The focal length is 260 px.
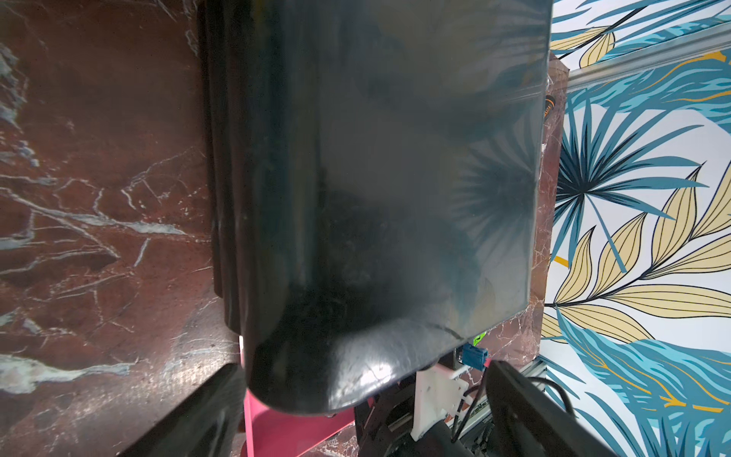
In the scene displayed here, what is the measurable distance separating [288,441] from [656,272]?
79.6 centimetres

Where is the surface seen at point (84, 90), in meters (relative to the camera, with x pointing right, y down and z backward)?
(-0.190, -0.087, -0.172)

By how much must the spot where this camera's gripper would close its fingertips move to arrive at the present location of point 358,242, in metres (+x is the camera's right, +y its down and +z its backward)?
(-0.002, -0.045, -0.004)

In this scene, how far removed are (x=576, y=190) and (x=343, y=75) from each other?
2.706 feet

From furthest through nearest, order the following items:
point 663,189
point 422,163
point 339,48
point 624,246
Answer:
point 624,246 > point 663,189 > point 422,163 > point 339,48

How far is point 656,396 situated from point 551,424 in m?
0.841

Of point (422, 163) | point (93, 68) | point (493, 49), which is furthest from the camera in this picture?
point (93, 68)

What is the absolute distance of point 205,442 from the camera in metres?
0.078

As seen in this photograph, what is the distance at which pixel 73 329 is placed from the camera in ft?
0.591

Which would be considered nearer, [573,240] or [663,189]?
[663,189]

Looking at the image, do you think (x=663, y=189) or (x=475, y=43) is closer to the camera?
(x=475, y=43)

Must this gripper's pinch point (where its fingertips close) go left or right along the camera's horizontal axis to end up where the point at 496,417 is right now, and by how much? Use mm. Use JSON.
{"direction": "right", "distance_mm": 47}

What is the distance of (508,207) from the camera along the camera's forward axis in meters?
0.162

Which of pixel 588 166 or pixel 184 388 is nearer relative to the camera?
pixel 184 388

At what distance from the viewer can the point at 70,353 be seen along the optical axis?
180 millimetres

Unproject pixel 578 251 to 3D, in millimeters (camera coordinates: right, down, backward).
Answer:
(573, 59, -680)

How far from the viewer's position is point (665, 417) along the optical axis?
0.555m

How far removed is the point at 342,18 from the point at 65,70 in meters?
0.204

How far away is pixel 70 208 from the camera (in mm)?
174

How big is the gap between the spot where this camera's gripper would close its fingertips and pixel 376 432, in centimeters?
15.8

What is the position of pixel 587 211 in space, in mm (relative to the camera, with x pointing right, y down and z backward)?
(582, -40, -664)

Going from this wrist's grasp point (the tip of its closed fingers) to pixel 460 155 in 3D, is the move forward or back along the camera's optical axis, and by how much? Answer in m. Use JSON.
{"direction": "forward", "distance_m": 0.038}

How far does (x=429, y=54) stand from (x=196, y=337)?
265 mm

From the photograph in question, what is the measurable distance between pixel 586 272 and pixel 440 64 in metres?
0.792

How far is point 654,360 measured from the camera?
0.568 meters

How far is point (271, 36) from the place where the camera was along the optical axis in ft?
0.279

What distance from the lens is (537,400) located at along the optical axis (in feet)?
0.238
